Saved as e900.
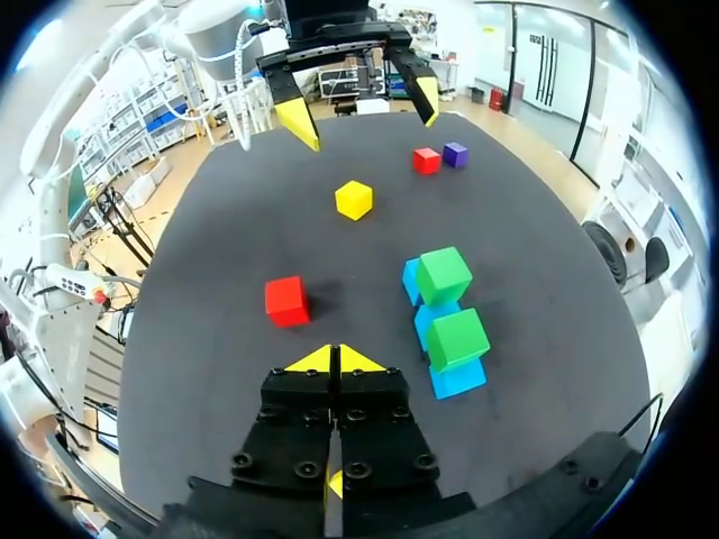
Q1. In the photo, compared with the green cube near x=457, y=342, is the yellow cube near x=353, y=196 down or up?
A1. up

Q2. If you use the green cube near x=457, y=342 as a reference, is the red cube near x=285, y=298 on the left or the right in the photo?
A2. left

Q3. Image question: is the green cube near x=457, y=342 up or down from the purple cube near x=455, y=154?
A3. down

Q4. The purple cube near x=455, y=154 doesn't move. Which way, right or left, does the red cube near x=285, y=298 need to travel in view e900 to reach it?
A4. right

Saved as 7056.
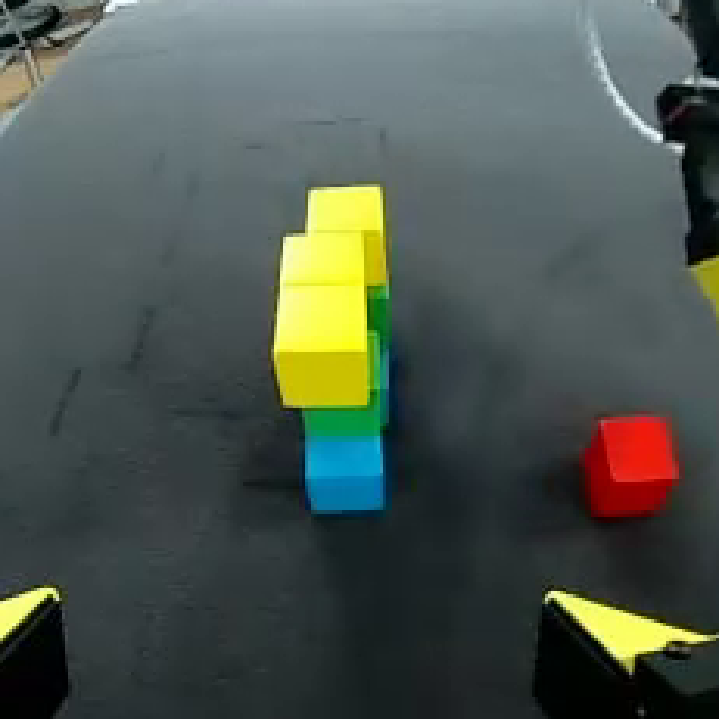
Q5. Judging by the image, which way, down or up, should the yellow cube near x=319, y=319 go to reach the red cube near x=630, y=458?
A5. down

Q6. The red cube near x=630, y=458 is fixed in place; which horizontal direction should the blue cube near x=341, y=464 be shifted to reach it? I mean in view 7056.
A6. right

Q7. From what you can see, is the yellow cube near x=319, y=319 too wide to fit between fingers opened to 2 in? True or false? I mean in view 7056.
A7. False

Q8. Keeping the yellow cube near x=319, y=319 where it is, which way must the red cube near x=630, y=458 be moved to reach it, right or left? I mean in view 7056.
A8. left

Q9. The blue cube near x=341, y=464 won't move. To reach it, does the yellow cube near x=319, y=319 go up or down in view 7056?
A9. down

